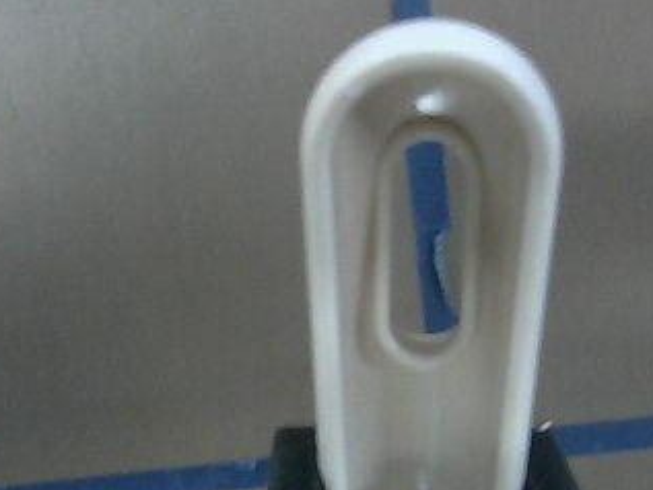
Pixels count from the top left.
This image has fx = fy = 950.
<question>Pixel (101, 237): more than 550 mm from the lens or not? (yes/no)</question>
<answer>no</answer>
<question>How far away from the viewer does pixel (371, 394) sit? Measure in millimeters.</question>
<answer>146 mm</answer>
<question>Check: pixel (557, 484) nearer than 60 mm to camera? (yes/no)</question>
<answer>no</answer>
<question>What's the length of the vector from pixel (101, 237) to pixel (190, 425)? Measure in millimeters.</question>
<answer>59 mm</answer>
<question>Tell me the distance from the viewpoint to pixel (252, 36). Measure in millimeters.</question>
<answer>245 mm</answer>
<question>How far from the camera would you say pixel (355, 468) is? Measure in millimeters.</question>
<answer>148 mm</answer>
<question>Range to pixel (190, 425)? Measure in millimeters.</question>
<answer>271 mm</answer>
